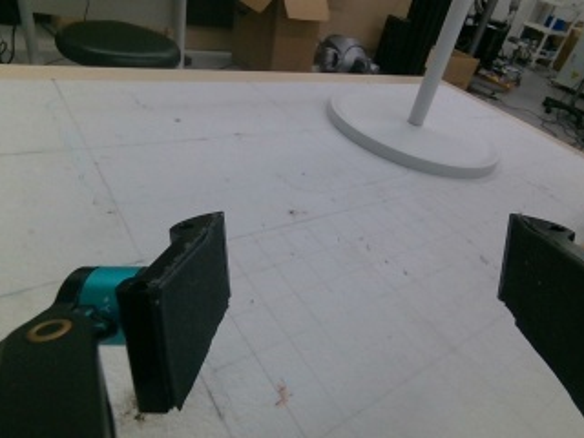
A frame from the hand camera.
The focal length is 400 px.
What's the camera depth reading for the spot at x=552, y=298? Somewhere near 78 mm.
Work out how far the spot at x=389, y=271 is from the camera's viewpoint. Looks like 254 mm.
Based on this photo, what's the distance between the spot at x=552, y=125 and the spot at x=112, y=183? It comes to 3569 mm.
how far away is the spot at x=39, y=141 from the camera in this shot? It's roughly 297 mm from the lens.
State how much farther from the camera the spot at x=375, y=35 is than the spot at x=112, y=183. 2815 mm.
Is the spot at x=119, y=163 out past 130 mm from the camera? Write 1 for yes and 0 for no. 1
